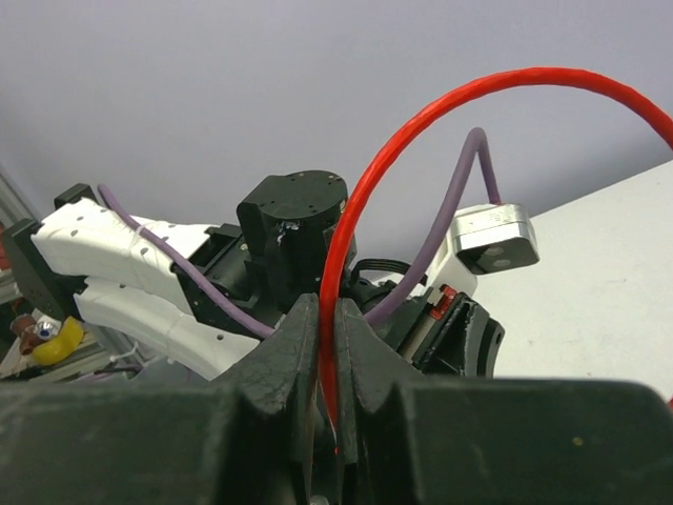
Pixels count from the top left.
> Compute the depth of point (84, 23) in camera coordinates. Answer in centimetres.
It's about 52.3cm away.
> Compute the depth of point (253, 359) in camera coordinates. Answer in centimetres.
It's about 9.2cm away.
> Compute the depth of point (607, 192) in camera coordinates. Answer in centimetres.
It's about 73.9cm away.
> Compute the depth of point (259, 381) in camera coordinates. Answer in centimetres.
It's about 8.0cm away.
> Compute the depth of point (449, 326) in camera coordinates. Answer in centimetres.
It's about 25.1cm away.
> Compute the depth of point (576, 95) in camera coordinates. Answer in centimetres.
It's about 71.0cm away.
